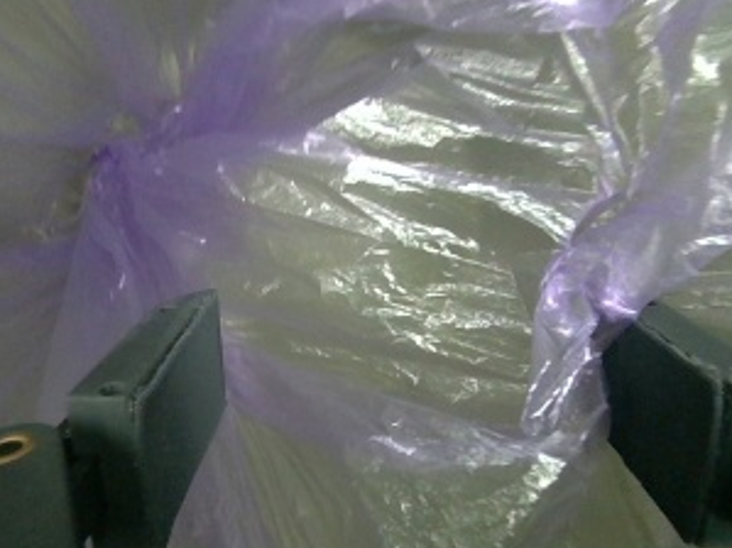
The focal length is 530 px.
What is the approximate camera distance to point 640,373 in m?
0.084

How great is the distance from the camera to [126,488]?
65 mm

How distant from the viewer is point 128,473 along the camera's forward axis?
0.065 metres

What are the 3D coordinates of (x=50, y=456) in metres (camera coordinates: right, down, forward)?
(-0.035, 0.020, 0.058)

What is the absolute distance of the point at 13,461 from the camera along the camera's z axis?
5.8 centimetres

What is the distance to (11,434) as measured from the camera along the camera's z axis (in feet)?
0.204

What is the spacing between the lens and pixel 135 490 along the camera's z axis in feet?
0.214

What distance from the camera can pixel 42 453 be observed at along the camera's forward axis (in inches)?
2.31

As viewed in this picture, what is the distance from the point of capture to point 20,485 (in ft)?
0.177

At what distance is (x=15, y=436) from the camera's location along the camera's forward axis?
0.203 ft
